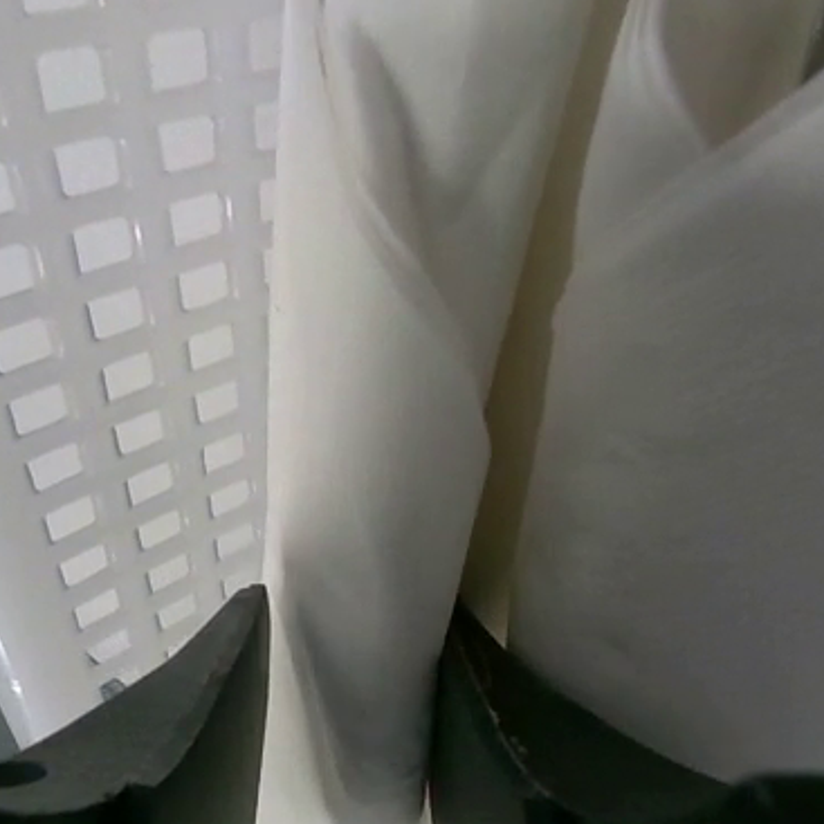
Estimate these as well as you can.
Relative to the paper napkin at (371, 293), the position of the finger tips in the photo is lower.
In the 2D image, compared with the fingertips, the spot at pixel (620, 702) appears lower.
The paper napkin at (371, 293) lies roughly 2.9 in from the fingertips.
